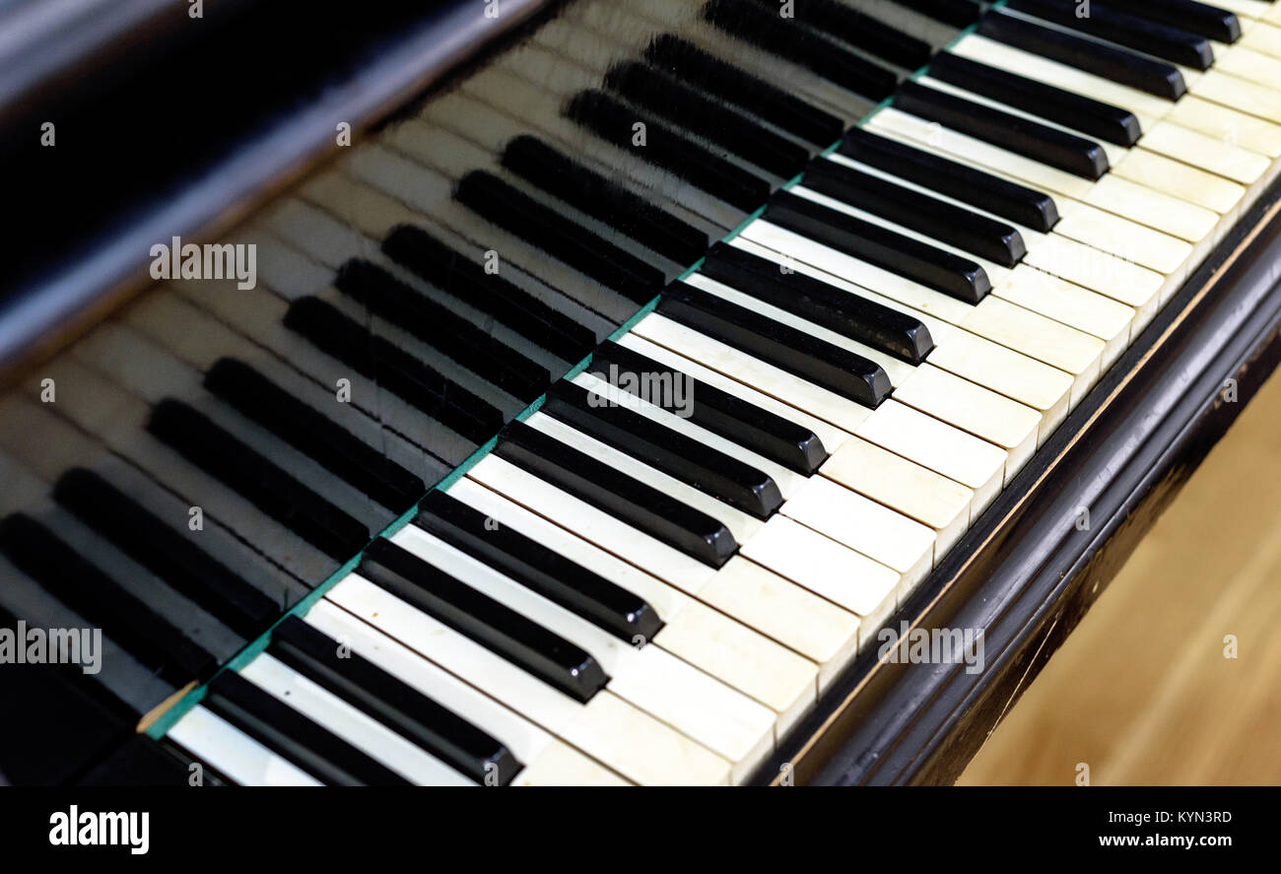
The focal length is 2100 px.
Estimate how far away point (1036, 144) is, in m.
0.830
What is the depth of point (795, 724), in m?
0.648
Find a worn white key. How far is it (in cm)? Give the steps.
Location: (541, 702)
Endpoints: (333, 589), (725, 782)
Size in pixels = √((725 − 333)² + (782 − 589)²) = 437 px
Actual size ≈ 13.3 cm
Depth = focal length × actual size ÷ size in pixels = 2100 × 13.3 ÷ 437 = 63.9 cm
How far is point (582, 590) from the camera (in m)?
0.665
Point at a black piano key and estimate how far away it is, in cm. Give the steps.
Location: (392, 704)
Endpoints: (272, 630), (512, 775)
Size in pixels = √((512 − 272)² + (775 − 630)²) = 280 px
Actual size ≈ 8.6 cm
Depth = focal length × actual size ÷ size in pixels = 2100 × 8.6 ÷ 280 = 64.5 cm
